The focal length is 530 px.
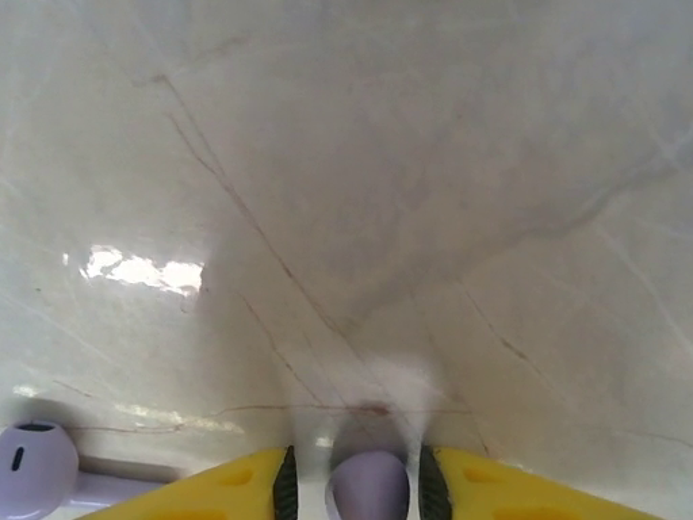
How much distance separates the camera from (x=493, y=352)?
3.10 inches

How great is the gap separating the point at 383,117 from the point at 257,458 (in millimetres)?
55

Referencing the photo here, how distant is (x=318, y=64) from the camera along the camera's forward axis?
0.062 m

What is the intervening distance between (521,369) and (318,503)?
0.154ft

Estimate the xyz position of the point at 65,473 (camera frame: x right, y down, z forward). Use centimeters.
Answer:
(-4.8, 3.7, 8.9)

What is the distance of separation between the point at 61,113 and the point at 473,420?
7.4 cm

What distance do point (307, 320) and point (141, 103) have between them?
3.7 cm

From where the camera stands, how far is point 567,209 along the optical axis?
2.65 inches

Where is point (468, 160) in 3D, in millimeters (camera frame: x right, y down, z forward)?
(15, -12, 66)

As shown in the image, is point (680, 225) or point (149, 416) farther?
point (149, 416)

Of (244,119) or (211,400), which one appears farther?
(211,400)

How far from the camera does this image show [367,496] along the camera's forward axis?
0.083 metres

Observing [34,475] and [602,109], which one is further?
[34,475]

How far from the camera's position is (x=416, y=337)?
0.079m

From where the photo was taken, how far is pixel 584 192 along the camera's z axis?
66 millimetres

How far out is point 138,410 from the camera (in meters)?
0.091

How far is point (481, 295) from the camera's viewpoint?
2.92 inches

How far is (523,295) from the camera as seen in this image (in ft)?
0.242

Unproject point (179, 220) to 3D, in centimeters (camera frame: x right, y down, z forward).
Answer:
(-2.3, -0.5, 7.3)

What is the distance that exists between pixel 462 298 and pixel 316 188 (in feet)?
0.084

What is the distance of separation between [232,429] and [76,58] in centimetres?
6.1
